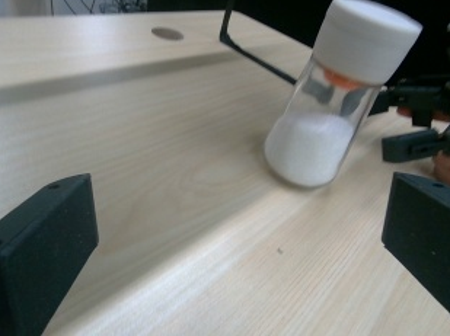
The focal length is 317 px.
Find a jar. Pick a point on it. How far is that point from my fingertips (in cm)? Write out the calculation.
Where the fingertips would meet: pixel (241, 182), depth ≈ 11.4 cm
Jar: pixel (335, 103), depth ≈ 20.0 cm
Forward = object depth − fingertip depth = 20.0 − 11.4 = 8.6 cm
Right of the fingertips ≈ 6.7 cm
Down from the fingertips ≈ -4.4 cm
Distance = √(forward² + right² + down²) = √(8.6² + 6.7² + (-4.4)²) = 11.8 cm
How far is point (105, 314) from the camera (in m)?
0.133
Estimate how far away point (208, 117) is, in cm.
27.9
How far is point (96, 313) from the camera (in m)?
0.133
